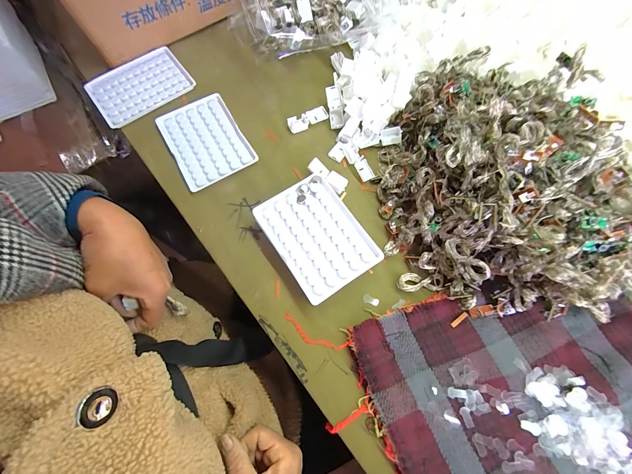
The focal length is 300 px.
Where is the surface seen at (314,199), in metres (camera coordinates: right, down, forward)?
(-0.002, -0.044, 0.350)

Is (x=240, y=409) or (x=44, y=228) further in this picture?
(x=240, y=409)

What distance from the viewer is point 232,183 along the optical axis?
0.382 m

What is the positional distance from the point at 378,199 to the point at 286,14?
11.76 inches

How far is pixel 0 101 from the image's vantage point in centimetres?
43.6

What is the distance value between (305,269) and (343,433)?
173 mm

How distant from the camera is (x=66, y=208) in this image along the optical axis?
0.889 ft

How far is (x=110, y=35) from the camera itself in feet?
1.320

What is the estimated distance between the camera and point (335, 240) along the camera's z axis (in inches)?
13.24

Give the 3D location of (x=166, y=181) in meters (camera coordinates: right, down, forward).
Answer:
(-0.189, -0.070, 0.376)

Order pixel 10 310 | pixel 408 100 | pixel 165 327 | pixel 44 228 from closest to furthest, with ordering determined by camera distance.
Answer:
pixel 10 310 → pixel 44 228 → pixel 165 327 → pixel 408 100

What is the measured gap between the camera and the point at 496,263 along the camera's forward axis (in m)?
0.300

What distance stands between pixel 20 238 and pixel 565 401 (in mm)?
489

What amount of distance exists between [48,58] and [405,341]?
2.196 feet

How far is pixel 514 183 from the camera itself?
0.256 metres

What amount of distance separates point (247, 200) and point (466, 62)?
0.328 m

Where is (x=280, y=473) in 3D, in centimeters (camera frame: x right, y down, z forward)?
(-3.4, 22.6, 28.5)

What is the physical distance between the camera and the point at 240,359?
37.5 cm

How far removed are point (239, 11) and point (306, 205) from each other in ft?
1.134

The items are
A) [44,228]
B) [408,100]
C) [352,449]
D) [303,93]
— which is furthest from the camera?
[303,93]

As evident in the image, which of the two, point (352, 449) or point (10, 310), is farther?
point (352, 449)

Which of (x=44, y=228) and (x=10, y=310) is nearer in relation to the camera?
(x=10, y=310)

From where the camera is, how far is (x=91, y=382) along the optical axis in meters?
0.186
